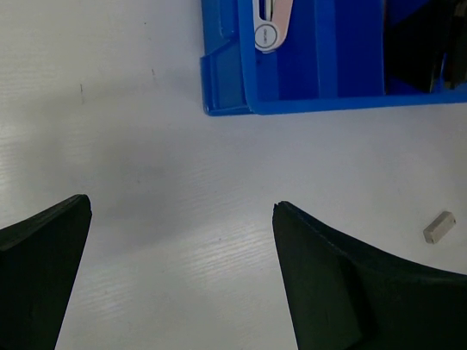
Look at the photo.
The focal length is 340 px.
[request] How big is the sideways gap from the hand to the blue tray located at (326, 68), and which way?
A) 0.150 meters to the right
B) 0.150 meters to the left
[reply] A
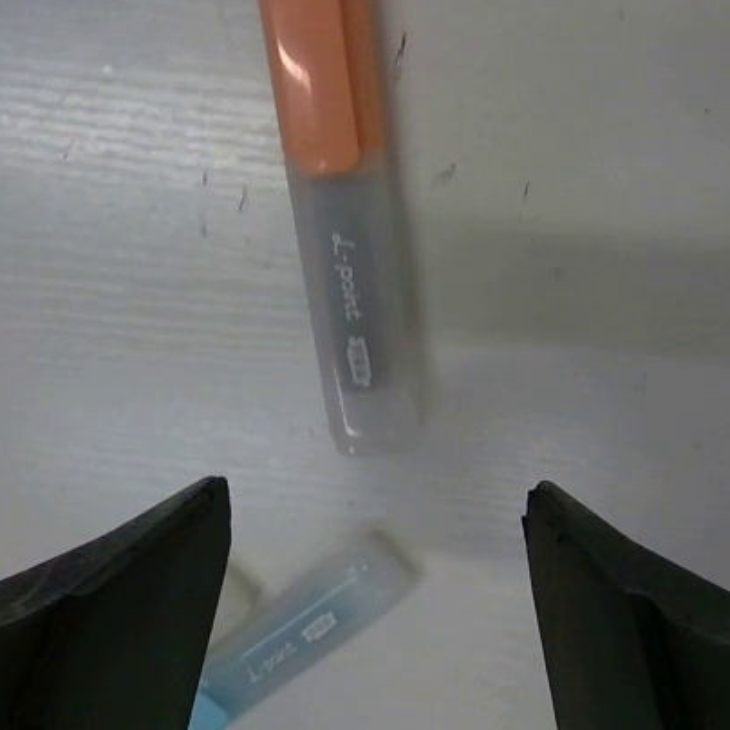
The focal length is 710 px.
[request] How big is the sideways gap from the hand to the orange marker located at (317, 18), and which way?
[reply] 0.013 meters to the left
